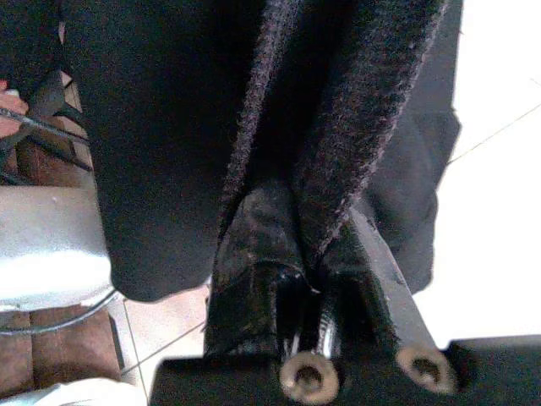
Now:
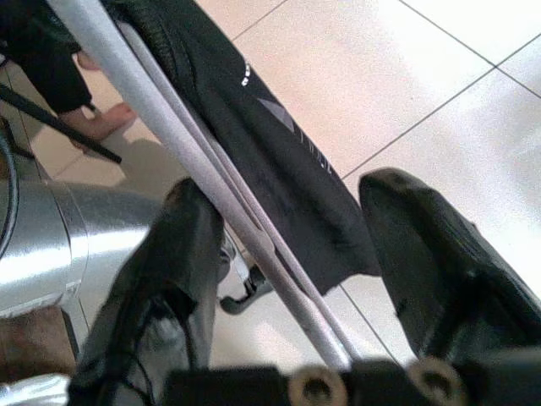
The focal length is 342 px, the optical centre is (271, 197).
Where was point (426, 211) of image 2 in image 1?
on the gripper
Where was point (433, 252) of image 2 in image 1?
on the gripper
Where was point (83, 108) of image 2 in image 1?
hidden
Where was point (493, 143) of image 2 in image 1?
out of view
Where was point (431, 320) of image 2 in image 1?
on the gripper
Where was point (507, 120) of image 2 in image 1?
out of view
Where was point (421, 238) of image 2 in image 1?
on the gripper
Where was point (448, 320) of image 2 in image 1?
on the gripper
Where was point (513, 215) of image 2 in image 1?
out of view
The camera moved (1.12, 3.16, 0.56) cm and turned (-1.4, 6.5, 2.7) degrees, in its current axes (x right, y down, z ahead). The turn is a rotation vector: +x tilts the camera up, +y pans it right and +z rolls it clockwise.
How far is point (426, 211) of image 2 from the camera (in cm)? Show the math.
Same point in image 1: it moves with the camera, so can't triangulate
Depth by eye ≈ 7.1 cm
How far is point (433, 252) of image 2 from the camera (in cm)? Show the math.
Same point in image 1: it moves with the camera, so can't triangulate
Depth by eye ≈ 6.5 cm
